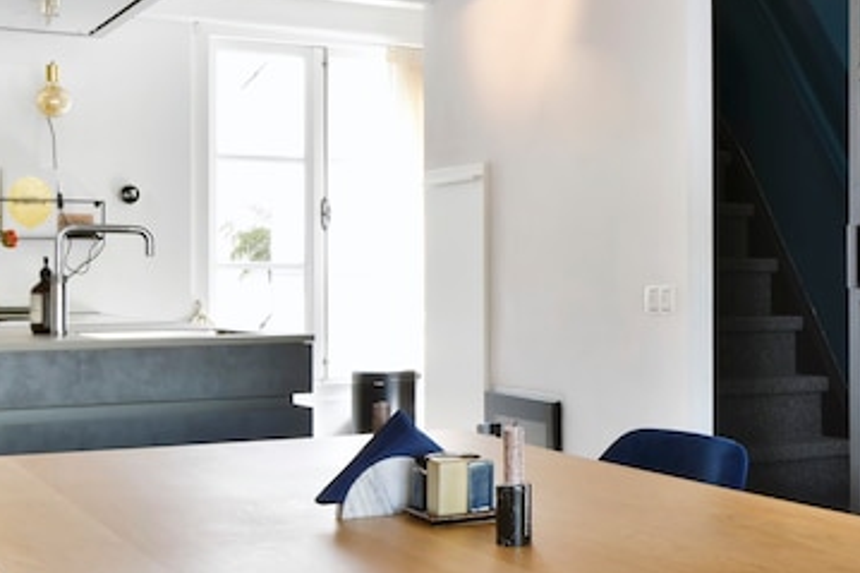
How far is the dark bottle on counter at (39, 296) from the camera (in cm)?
431.2
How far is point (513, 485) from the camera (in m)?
1.913
